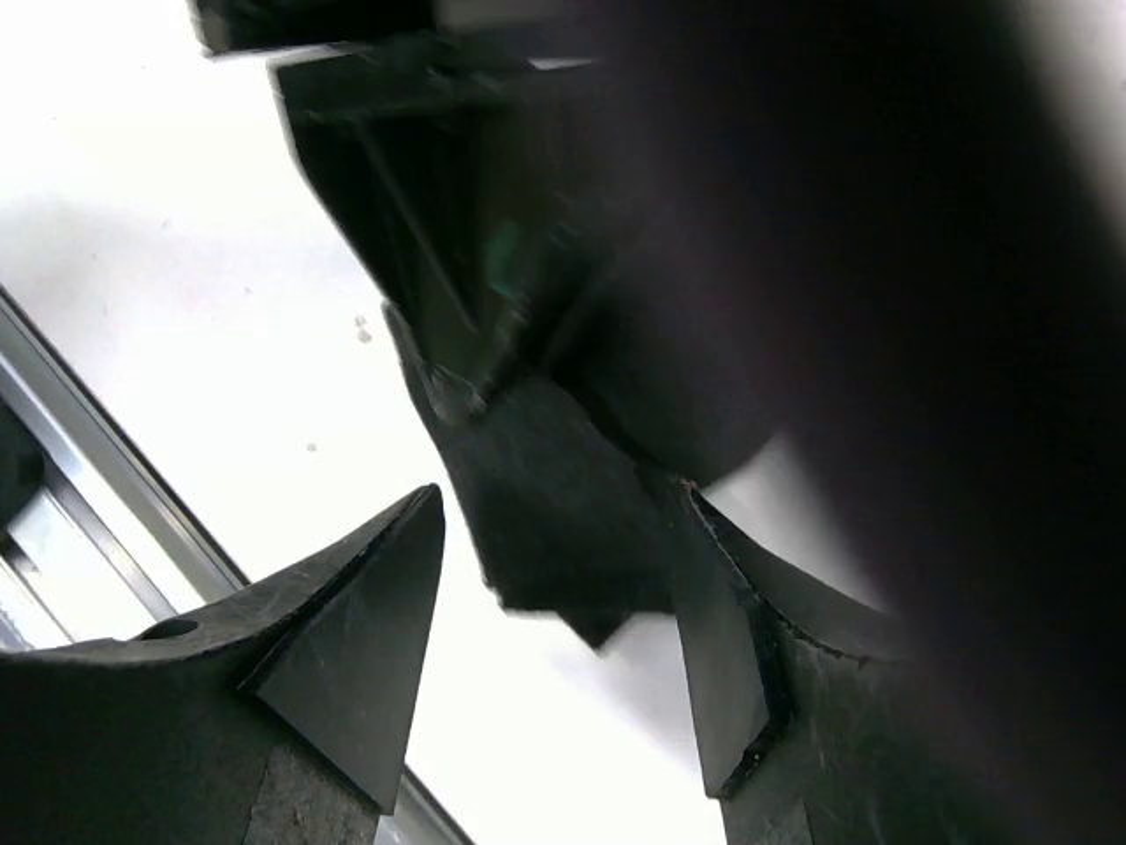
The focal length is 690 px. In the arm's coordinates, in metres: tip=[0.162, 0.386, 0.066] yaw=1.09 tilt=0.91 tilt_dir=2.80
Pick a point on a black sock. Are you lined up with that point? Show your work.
Black sock: pixel (555, 511)
Where the gripper would land, going straight down: (567, 498)
Gap right in the picture: about -0.003 m
Gap up in the picture: about -0.003 m
Picture right, in the arm's axes = (cos(yaw), sin(yaw)) = (cos(1.09), sin(1.09)) = (0.462, 0.887)
Picture up, in the arm's axes = (-sin(yaw), cos(yaw)) = (-0.887, 0.462)
Move = gap right * picture right + gap up * picture up = -0.003 * (0.462, 0.887) + (-0.003) * (-0.887, 0.462) = (0.001, -0.004) m
New position = tip + move = (0.162, 0.386) + (0.001, -0.004) = (0.163, 0.382) m
Distance to move = sqrt(0.001^2 + (-0.004)^2) = 0.004 m
Lined up (within 0.02 m)? 0.004 < 0.02, so yes
